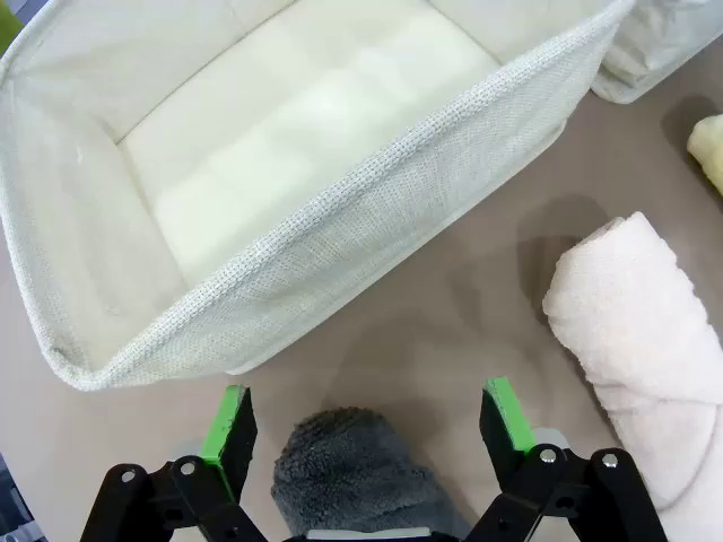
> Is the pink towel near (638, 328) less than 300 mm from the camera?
Yes
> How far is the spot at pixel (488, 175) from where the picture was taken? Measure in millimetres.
194
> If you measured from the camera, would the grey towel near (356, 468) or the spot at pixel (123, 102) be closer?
grey towel near (356, 468)
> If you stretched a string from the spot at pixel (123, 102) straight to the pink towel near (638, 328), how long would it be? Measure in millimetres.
356
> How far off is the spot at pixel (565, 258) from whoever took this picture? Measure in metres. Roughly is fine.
0.18
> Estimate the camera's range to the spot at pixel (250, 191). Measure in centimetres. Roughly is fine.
26
